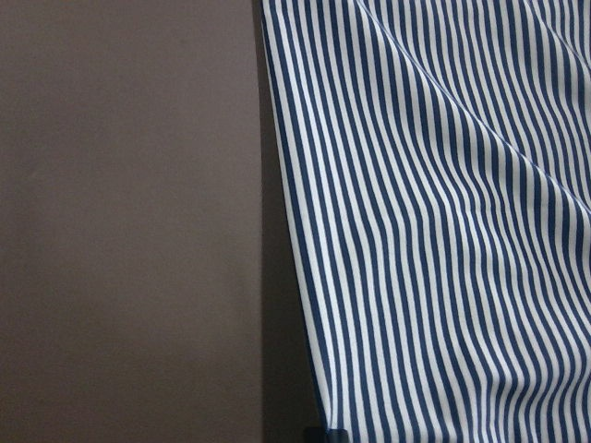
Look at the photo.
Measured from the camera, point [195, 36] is 21 cm away.
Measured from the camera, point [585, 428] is 22 cm away.
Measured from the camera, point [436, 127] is 23 cm away.
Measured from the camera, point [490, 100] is 24 cm away.
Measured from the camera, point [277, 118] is 21 cm away.
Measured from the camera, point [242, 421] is 18 cm away.
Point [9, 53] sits 19 cm from the camera.
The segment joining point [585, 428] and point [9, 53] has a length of 33 cm.
